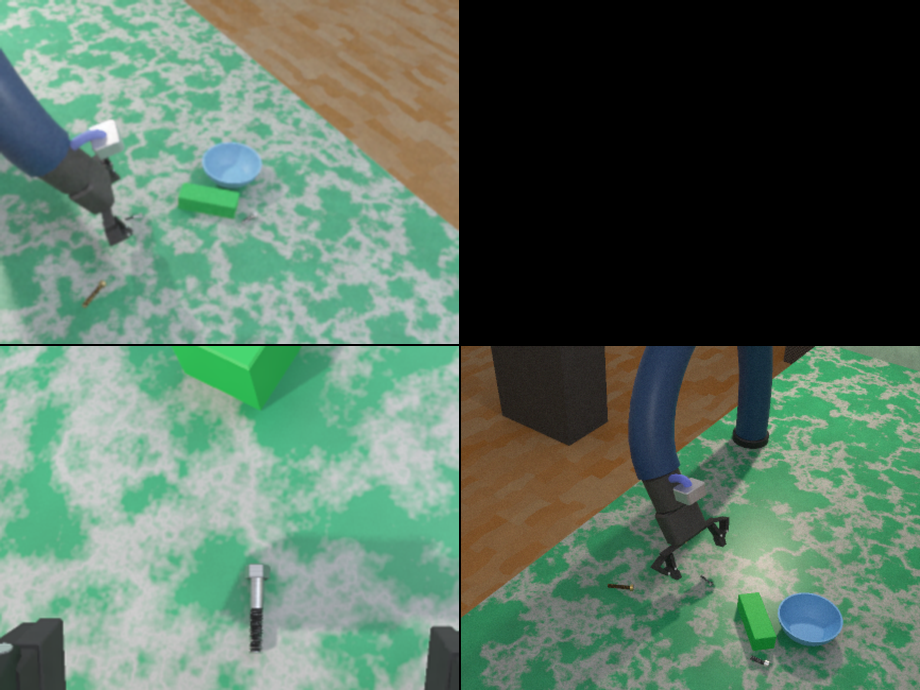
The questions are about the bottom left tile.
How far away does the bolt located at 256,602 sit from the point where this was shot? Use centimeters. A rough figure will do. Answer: 19 cm, roughly.
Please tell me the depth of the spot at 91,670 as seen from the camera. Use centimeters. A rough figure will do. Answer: 20 cm from the camera.
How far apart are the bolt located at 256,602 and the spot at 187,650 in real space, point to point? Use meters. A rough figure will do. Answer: Close to 0.03 m.
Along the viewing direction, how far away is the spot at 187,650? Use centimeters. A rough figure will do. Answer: Somewhere near 19 cm.
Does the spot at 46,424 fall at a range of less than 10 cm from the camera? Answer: No.
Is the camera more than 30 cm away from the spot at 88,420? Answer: No.
